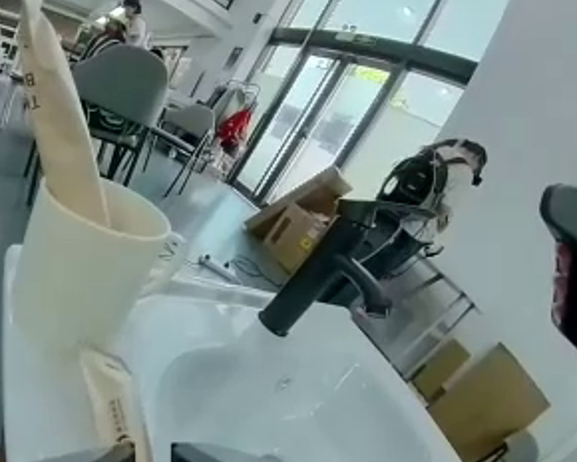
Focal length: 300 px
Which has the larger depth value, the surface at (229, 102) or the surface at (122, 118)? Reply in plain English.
The farther one is the surface at (229, 102).

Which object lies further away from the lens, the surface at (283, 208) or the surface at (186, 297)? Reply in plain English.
Probably the surface at (283, 208).

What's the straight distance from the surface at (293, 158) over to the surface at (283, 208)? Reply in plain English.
About 169 cm, straight-line.

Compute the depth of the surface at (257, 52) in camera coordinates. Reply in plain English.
I'd say 514 cm.

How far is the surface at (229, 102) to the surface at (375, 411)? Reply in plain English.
Close to 467 cm.

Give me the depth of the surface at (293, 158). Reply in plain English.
About 434 cm from the camera.

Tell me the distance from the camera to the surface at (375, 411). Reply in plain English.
Somewhere near 44 cm.

